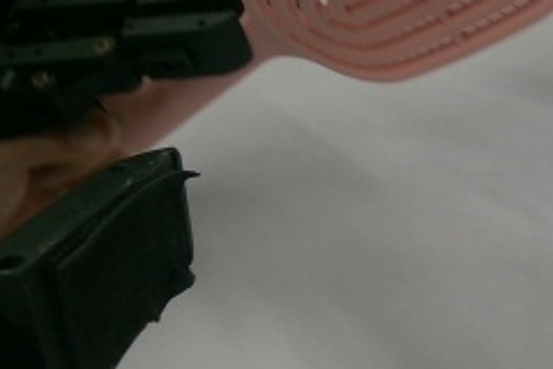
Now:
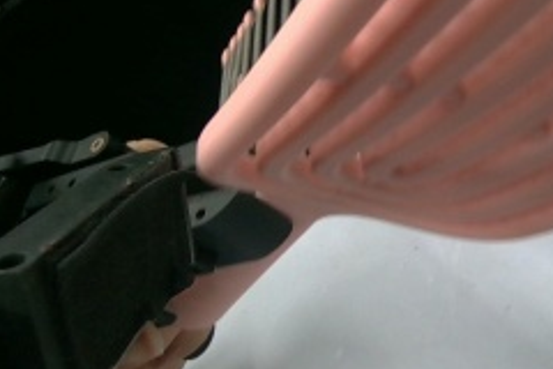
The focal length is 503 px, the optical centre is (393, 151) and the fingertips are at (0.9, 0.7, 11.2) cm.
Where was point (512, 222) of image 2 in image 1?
[402, 66]
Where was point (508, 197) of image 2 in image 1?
[401, 45]
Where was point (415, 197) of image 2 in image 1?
[344, 39]
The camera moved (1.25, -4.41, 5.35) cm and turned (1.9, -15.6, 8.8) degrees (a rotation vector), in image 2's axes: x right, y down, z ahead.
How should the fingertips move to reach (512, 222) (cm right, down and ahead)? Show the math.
Same point in image 1: (402, 66)
Lens distortion: small
Without the rotation = (402, 66) rotated by (-1.9, 15.6, -8.8) degrees = (530, 69)
Shift in y = 69 - 222 = -153 px
Pixels from centre = 69 - 151 = -82 px
Depth = (focal length * move down - pixels from centre * move ahead) / shift = (503 * (-4.41) - (-82) * 5.35) / (-153) = (-2218.23 - (-438.7)) / (-153) = -1779.53 / (-153) = 11.6 cm
Right of the camera = (x - centre x) * depth / focal length = (512 - 393) * 11.6 / 503 = 2.7 cm
Down from the camera = (y - centre y) * depth / focal length = (222 - 151) * 11.6 / 503 = 1.6 cm
From the fingertips = (right, down, depth) - fingertips = (2.7, 1.6, 11.6) - (0.9, 0.7, 11.2) = (1.8, 0.9, 0.4) cm
Would closing now pinch that exact spot? maybe
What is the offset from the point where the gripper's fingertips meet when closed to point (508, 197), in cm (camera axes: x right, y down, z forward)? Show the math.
Same point in image 1: (401, 45)
Lens distortion: small
Without the rotation = (401, 45) rotated by (-1.9, 15.6, -8.8) degrees = (525, 48)
Shift in y = 48 - 197 = -149 px
Pixels from centre = 48 - 151 = -103 px
Depth = (focal length * move down - pixels from centre * move ahead) / shift = (503 * (-4.41) - (-103) * 5.35) / (-149) = (-2218.23 - (-551.05)) / (-149) = -1667.18 / (-149) = 11.2 cm
Right of the camera = (x - centre x) * depth / focal length = (508 - 393) * 11.2 / 503 = 2.6 cm
Down from the camera = (y - centre y) * depth / focal length = (197 - 151) * 11.2 / 503 = 1.0 cm
From the fingertips = (right, down, depth) - fingertips = (2.6, 1.0, 11.2) - (0.9, 0.7, 11.2) = (1.7, 0.3, 0.0) cm
Would closing now pinch that exact spot? yes
